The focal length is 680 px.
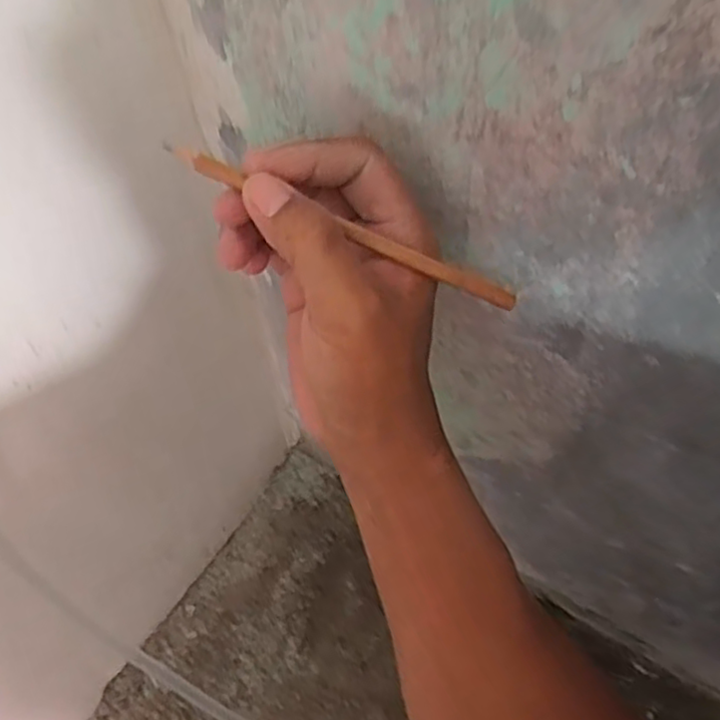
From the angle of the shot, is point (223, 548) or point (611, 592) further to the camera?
point (223, 548)

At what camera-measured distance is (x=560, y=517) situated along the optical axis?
50.0 cm

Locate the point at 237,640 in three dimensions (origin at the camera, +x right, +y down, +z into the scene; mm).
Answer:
(-119, 274, 662)

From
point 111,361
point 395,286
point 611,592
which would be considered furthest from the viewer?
point 611,592

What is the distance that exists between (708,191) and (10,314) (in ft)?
1.010

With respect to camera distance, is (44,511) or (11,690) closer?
(44,511)

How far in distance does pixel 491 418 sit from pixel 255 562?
358 mm

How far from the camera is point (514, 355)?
14.95 inches

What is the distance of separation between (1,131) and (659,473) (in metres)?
0.372

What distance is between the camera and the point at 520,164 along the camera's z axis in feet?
0.897

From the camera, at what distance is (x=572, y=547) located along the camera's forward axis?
0.535 metres

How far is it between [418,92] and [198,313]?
237 millimetres

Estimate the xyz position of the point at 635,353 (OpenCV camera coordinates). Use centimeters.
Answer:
(13.1, -0.3, 32.3)

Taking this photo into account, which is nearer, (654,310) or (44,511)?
(654,310)

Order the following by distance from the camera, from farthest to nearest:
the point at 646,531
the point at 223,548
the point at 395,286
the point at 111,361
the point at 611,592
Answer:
the point at 223,548 > the point at 611,592 > the point at 646,531 > the point at 111,361 > the point at 395,286

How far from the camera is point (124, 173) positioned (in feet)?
1.143

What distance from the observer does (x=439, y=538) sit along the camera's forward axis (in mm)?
299

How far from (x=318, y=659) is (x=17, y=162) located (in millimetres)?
524

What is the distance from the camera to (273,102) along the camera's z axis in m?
0.329

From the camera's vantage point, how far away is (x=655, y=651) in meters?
0.602

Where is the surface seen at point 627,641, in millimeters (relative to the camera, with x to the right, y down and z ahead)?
(243, 256, 615)

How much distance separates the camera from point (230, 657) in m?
0.655

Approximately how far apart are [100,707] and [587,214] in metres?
0.622
